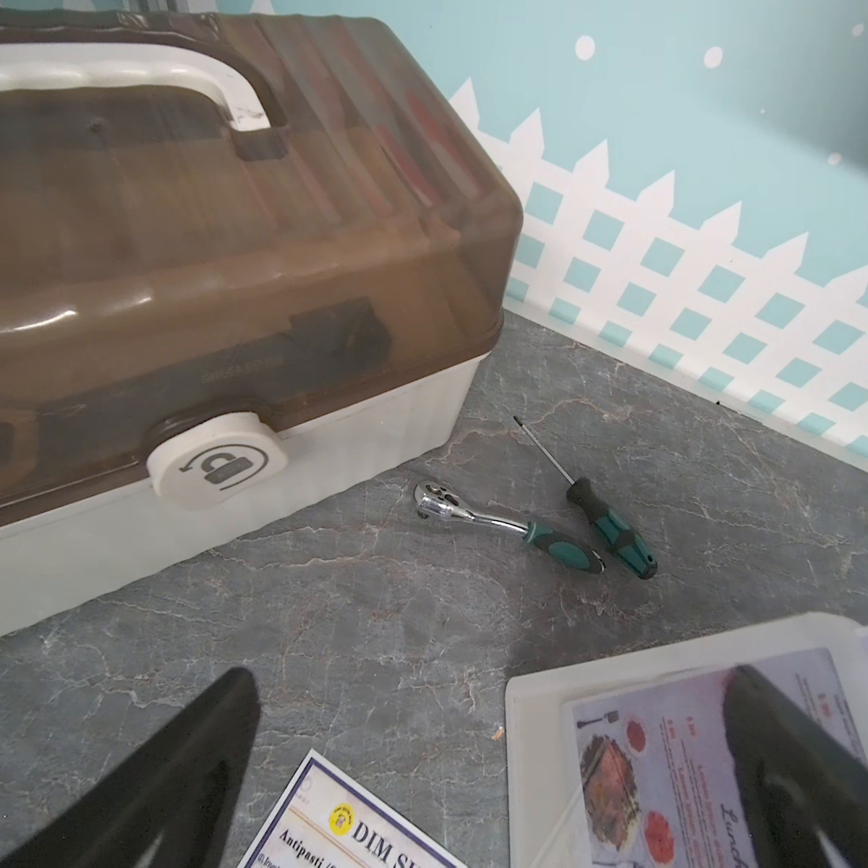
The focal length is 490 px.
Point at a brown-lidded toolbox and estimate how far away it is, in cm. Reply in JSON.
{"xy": [149, 242], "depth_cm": 16.1}
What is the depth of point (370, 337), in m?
0.219
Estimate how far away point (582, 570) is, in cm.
36.8
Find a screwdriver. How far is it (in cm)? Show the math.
Location: (626, 544)
Edges: (514, 420), (654, 574)
Span in pixels = √((654 − 514)² + (574 − 420)²) = 208 px
True span ≈ 16.1 cm
Depth = focal length × true span ÷ span in pixels = 490 × 16.1 ÷ 208 = 37.9 cm
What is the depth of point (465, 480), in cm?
38.9
